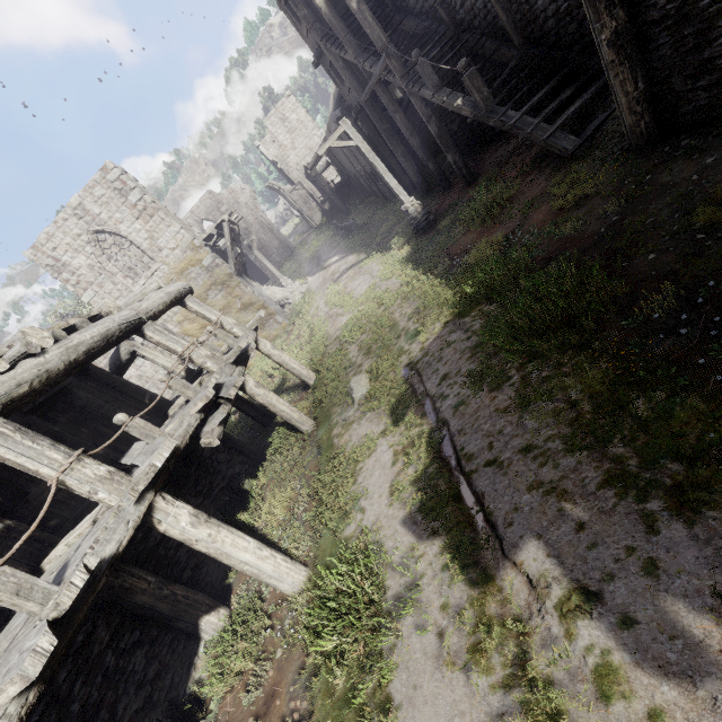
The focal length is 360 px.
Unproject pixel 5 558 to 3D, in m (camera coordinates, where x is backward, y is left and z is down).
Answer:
(-3.45, 3.40, 1.89)

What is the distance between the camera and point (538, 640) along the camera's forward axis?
2.79m

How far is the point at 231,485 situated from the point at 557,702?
818 cm

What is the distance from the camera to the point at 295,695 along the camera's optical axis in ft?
14.2

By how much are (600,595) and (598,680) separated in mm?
519

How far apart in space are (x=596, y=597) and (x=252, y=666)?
15.0 feet

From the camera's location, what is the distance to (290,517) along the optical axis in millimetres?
7184

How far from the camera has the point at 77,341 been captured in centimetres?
618

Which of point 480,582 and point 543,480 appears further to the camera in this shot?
point 543,480

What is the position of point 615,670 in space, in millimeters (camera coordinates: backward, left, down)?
(-2365, -1667, 2029)

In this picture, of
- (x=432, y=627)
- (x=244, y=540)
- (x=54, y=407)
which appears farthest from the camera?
(x=54, y=407)

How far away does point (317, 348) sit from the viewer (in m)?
13.5

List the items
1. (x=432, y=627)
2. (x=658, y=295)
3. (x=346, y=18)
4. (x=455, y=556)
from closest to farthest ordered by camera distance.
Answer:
(x=432, y=627) → (x=455, y=556) → (x=658, y=295) → (x=346, y=18)

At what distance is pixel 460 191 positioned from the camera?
14.1 m

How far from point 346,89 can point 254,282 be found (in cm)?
1171

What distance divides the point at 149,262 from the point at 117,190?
659 cm

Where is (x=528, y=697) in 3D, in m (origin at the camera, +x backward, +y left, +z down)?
(-2.56, -1.19, 2.39)

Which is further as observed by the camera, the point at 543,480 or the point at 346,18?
the point at 346,18

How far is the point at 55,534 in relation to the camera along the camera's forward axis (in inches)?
233

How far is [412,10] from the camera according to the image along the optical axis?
1280 cm

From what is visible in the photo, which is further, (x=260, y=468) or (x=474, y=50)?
(x=474, y=50)

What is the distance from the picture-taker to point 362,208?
28344 mm

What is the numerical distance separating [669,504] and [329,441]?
19.5ft
